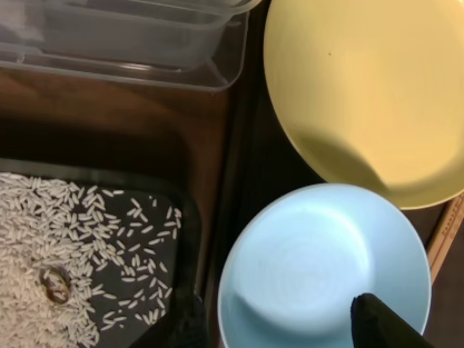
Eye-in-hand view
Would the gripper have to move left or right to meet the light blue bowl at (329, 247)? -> I'm going with right.
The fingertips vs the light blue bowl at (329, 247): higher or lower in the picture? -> The fingertips are lower in the picture.
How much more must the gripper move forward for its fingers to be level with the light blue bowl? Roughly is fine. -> 12 cm along the approach axis.
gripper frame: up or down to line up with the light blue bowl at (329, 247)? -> The gripper should go down.
